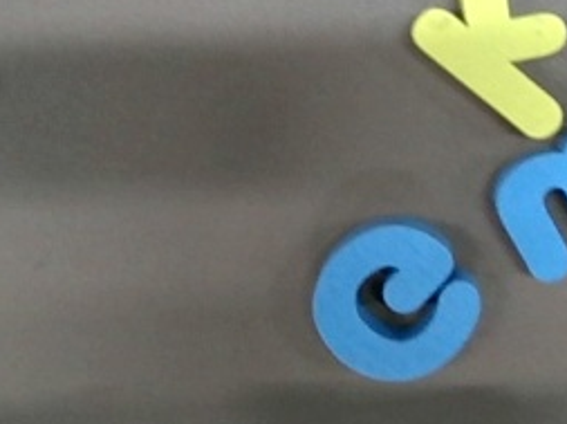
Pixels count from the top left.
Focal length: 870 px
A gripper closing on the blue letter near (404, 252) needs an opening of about 3.0 cm.
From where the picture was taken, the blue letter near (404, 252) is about 16.9 cm away.
